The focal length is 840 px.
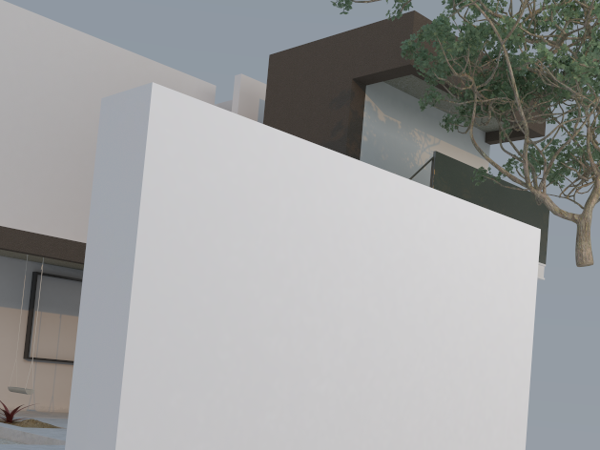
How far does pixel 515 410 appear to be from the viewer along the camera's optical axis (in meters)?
7.06

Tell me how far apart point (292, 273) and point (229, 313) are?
0.58m

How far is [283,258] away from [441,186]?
6735 millimetres

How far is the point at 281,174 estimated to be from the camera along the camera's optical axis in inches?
205

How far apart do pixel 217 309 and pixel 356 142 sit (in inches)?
302

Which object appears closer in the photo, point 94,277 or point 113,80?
point 94,277

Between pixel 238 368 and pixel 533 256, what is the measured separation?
11.6 feet

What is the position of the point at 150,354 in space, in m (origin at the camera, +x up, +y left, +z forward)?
(-0.68, 0.79, 4.39)

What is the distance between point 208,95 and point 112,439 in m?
11.2

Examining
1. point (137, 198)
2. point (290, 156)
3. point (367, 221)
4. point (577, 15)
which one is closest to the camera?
point (137, 198)

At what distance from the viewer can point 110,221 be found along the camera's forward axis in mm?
4587

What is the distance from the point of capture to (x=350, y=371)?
219 inches

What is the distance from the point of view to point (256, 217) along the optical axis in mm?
5020

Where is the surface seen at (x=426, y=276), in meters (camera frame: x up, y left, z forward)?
(-0.38, -0.93, 6.24)

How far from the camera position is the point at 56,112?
12693 millimetres

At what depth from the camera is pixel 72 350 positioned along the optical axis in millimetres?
12510

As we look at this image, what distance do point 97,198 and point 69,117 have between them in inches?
338

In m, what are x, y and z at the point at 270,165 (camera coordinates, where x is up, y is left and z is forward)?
(0.36, 0.18, 5.14)

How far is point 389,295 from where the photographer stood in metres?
5.91

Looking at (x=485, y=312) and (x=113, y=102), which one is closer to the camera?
(x=113, y=102)

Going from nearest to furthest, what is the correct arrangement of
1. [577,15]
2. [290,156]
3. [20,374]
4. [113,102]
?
[113,102]
[290,156]
[577,15]
[20,374]

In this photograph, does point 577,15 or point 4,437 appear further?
point 577,15

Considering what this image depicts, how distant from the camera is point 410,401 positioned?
6.02 metres
